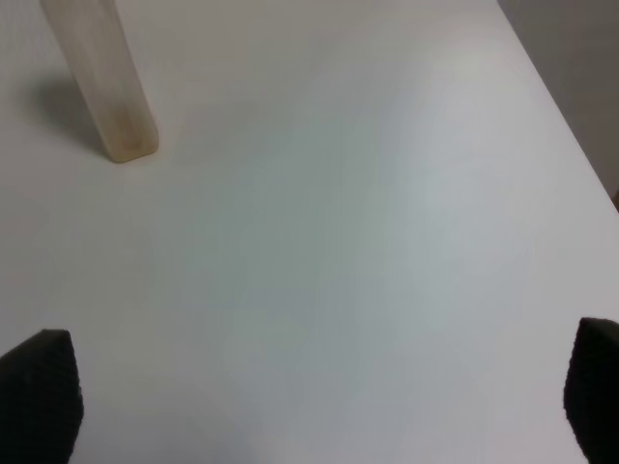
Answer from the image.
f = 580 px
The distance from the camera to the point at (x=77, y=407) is 4.7 in.
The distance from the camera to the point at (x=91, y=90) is 13.3 in.
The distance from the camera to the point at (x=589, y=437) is 4.5 in.
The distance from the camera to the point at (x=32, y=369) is 3.9 in.
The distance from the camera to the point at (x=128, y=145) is 14.8 in.
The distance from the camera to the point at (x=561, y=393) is 11.6 in.
